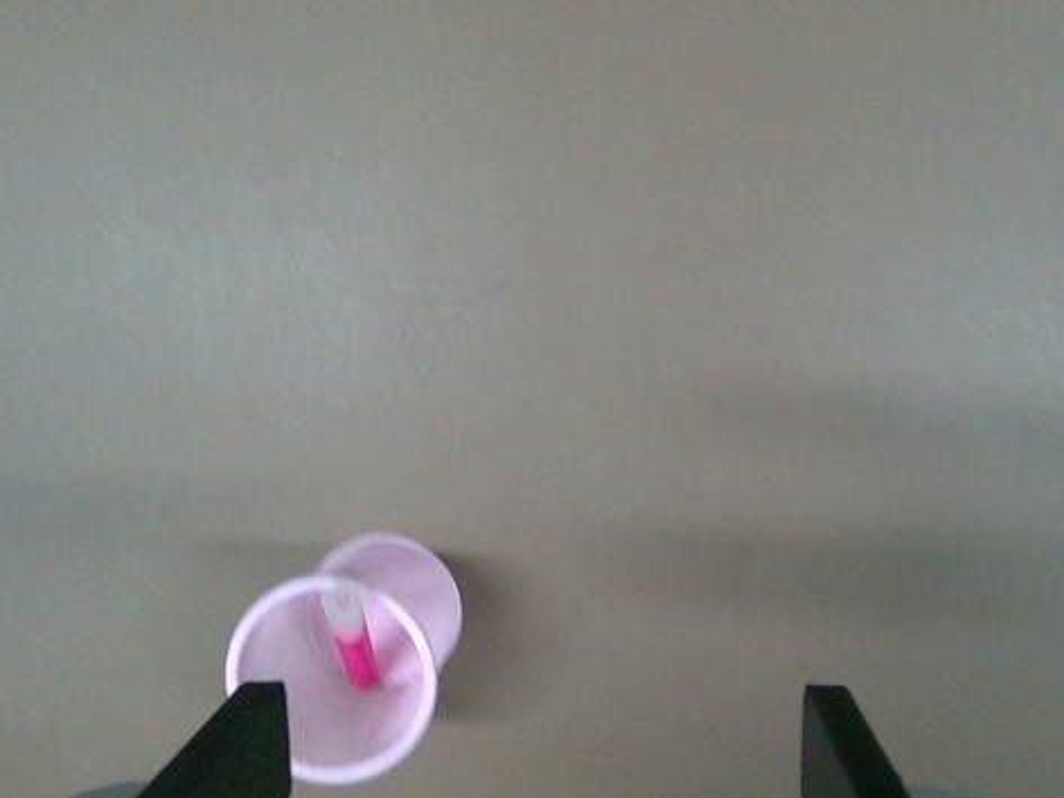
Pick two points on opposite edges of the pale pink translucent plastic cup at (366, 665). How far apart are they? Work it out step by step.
True size ≈ 8.7 cm
Edge pixels: (294, 577), (423, 736)
Size in the image = √((423 − 294)² + (736 − 577)²) = 205 px
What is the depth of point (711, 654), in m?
0.476
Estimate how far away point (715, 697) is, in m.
0.478
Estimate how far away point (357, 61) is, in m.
0.453
